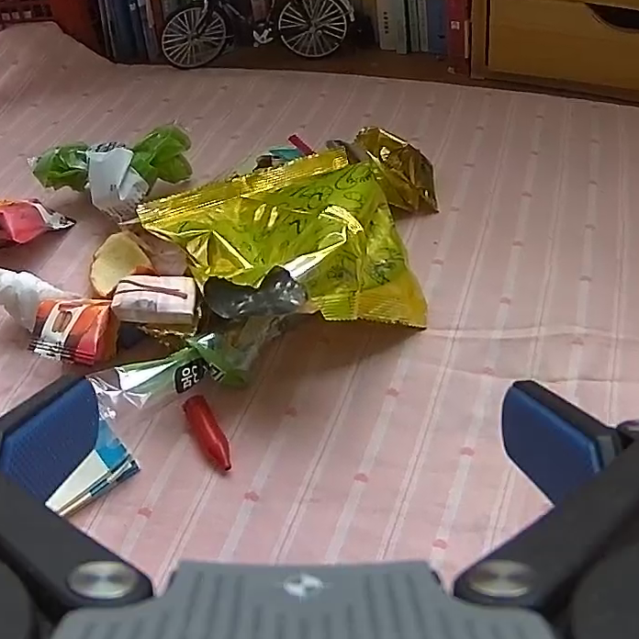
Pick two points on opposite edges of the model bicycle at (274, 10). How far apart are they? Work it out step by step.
Real span ≈ 16.5 cm
Edges: (167, 19), (351, 4)
Apparent span = √((351 - 167)² + (19 - 4)²) = 185 px
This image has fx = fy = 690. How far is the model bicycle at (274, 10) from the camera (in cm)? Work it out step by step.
Distance = focal length × real span / apparent span = 690 × 16.5 / 185 = 61.5 cm
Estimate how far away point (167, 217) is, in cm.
37.4
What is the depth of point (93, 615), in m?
0.050
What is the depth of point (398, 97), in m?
0.544
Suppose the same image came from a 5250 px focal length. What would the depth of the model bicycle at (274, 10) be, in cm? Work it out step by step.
Distance = focal length × real span / apparent span = 5250 × 16.5 / 185 = 468.2 cm
